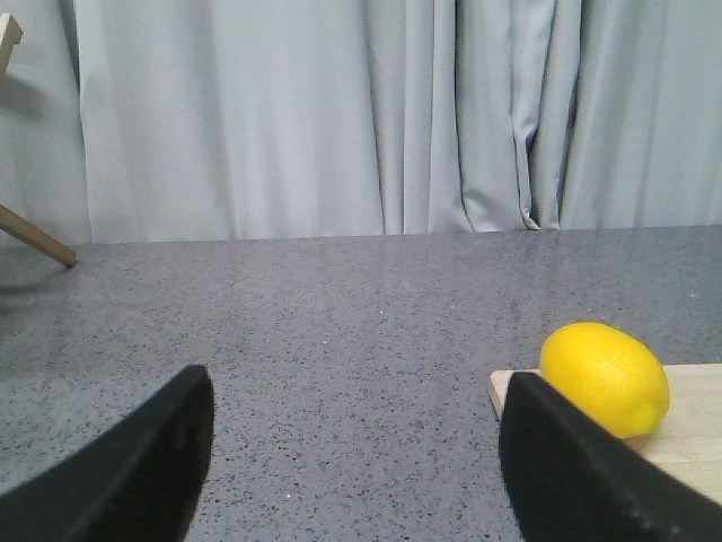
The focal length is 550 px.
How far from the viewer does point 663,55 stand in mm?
692

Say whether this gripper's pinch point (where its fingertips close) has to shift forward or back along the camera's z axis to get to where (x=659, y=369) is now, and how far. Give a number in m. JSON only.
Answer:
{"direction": "forward", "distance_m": 0.222}

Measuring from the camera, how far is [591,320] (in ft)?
1.738

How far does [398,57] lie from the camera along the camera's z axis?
2.123ft

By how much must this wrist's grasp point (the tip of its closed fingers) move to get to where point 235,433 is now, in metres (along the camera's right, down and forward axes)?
(-0.089, 0.098, 0.280)

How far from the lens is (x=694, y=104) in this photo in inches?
27.83

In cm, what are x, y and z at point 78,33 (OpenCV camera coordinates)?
(-30.8, -23.4, 61.1)

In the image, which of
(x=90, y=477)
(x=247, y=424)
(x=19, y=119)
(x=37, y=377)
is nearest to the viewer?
(x=90, y=477)

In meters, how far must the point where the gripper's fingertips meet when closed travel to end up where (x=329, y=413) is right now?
0.309

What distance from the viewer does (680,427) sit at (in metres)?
0.369

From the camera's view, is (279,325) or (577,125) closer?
(279,325)

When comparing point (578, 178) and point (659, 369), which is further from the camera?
point (578, 178)

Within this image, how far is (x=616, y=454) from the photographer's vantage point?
0.271 feet

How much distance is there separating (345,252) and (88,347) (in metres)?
0.299

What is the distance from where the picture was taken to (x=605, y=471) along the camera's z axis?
0.078m

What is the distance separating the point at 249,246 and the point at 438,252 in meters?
0.236

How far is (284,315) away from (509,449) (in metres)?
0.448

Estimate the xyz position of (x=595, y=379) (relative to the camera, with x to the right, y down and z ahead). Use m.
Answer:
(0.140, 0.079, 0.337)

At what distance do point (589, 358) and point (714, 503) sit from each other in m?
0.293

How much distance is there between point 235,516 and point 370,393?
0.453ft

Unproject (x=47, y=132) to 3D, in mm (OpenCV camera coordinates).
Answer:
(-366, -135, 656)

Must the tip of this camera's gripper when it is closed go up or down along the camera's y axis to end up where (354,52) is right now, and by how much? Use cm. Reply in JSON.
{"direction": "up", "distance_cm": 25.9}

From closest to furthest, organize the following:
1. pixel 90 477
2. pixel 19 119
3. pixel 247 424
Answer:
1. pixel 90 477
2. pixel 247 424
3. pixel 19 119

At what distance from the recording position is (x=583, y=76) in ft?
2.167

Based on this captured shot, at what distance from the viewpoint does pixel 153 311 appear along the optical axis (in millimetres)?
558

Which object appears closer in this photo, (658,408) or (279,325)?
(658,408)

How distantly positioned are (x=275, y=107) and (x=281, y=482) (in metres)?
0.449
